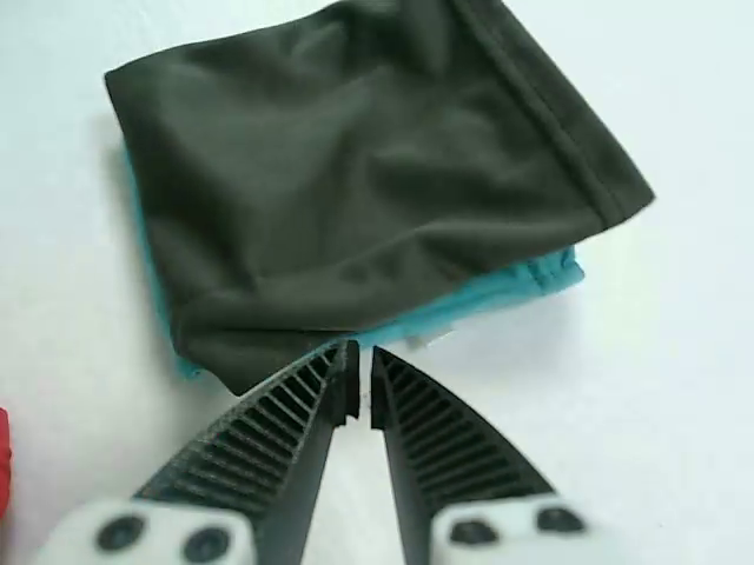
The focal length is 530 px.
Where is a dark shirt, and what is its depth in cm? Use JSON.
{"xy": [355, 177], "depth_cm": 18.1}
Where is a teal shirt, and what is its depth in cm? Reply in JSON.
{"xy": [524, 286], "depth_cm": 18.6}
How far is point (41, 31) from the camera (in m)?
0.28
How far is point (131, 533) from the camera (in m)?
0.07
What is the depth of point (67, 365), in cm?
20.0
